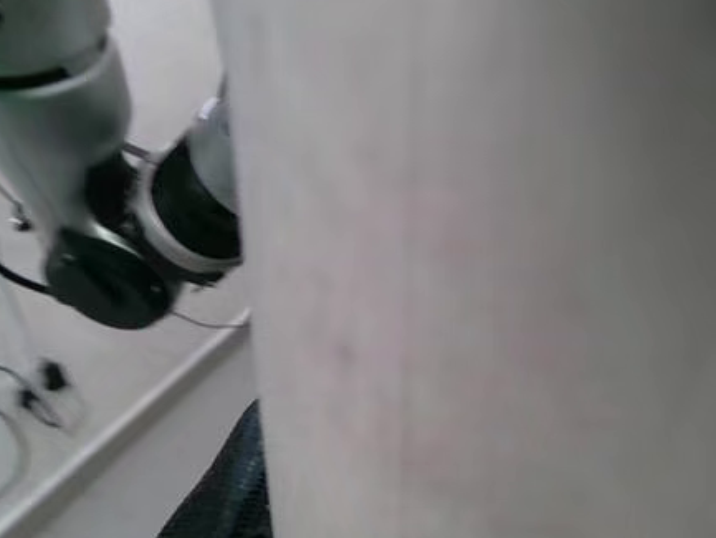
<question>What distance separates the spot at pixel [389, 348] from the camera? No need to be exact.</question>
<answer>5 centimeters.</answer>
<question>Estimate the camera's range to the spot at pixel [396, 499]. No need to be exact.</question>
<answer>6 centimeters.</answer>
<question>Would the spot at pixel [109, 131] be farther from the viewpoint than the spot at pixel [594, 475]? True or false?</question>
<answer>True.</answer>
